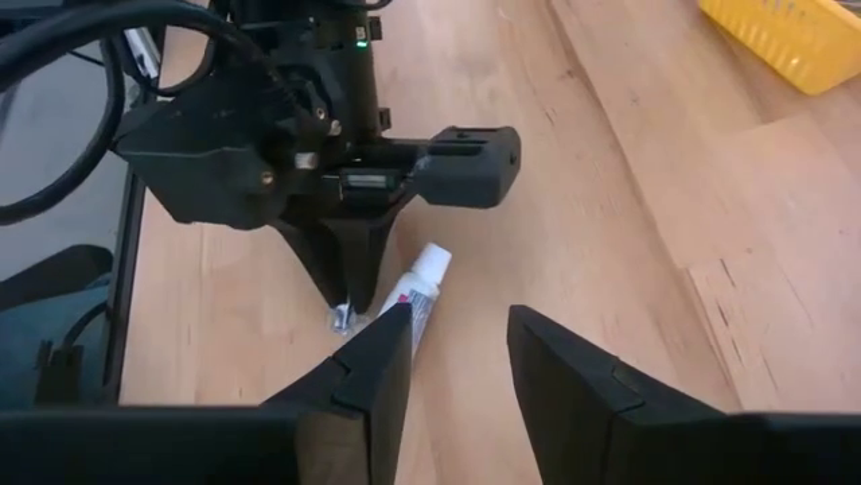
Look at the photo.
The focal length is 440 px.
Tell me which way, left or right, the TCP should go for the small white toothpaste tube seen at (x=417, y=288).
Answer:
That's left.
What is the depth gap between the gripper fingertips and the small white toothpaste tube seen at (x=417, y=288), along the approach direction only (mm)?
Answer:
I'd say 114mm.
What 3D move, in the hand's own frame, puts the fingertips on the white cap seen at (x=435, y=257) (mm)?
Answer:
You'd move 6mm left, 37mm down and 130mm forward.
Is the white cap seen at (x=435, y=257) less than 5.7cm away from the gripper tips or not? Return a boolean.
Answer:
false
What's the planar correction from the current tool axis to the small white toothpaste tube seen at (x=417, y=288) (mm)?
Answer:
Shift 16mm left and 48mm down.
